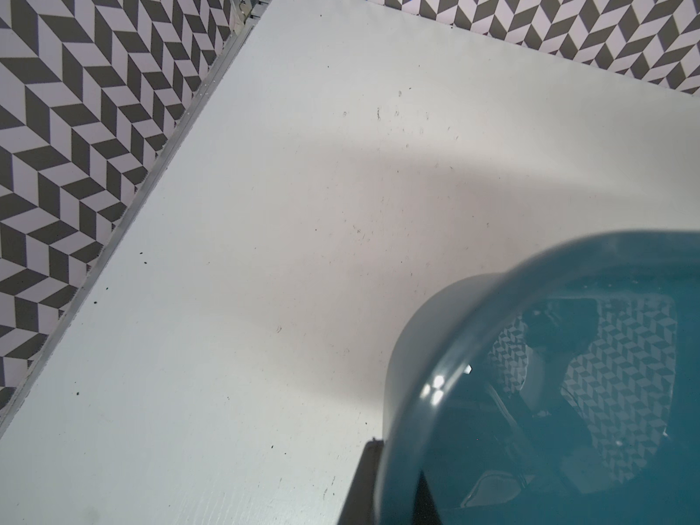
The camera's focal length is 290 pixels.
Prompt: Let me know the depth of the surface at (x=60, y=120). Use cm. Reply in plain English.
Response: The camera sees the surface at (x=60, y=120) at a depth of 27.2 centimetres.

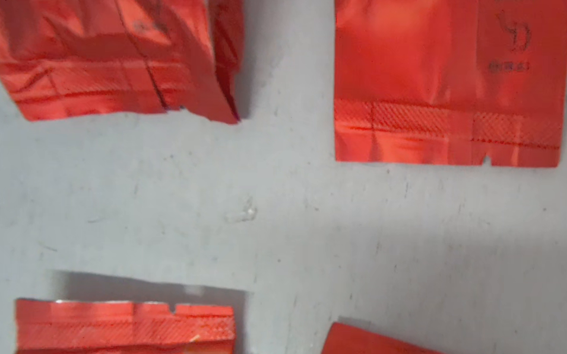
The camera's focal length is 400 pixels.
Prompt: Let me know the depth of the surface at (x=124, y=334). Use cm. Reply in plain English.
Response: The camera sees the surface at (x=124, y=334) at a depth of 11.5 centimetres.

